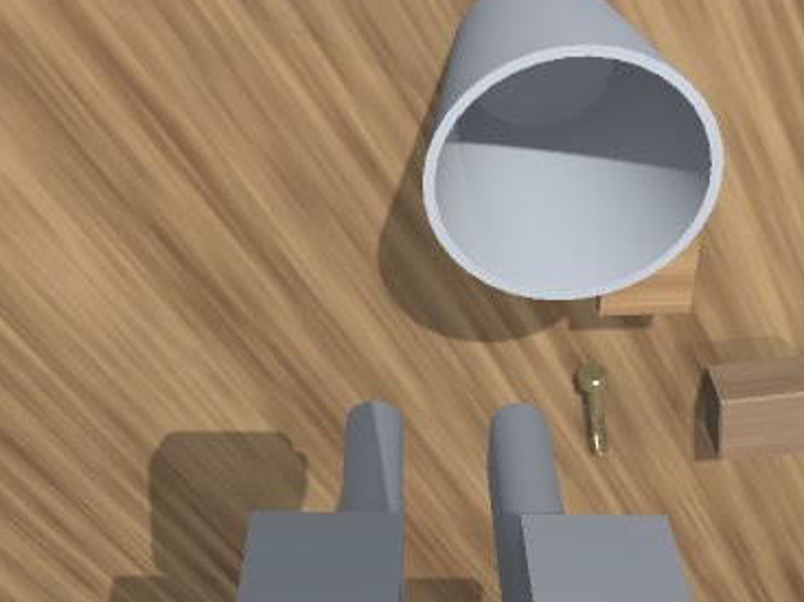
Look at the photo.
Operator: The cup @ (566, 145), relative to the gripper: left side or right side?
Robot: right
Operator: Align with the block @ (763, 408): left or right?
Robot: right
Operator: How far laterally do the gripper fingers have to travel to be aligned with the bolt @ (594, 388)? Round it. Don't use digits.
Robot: right seven centimetres
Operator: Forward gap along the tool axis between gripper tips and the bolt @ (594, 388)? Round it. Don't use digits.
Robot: nineteen centimetres
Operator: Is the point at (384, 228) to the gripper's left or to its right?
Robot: left
